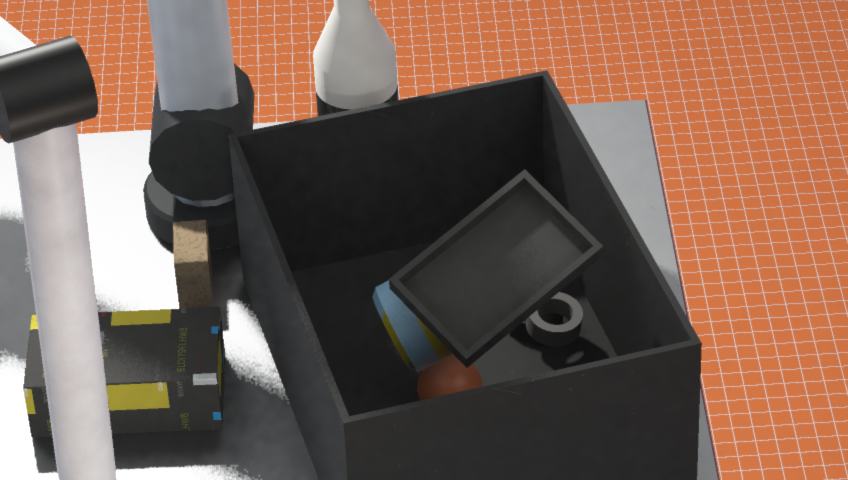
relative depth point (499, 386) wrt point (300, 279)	-0.37 m
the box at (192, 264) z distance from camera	2.54 m
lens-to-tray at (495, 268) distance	2.37 m
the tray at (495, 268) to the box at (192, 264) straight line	0.32 m
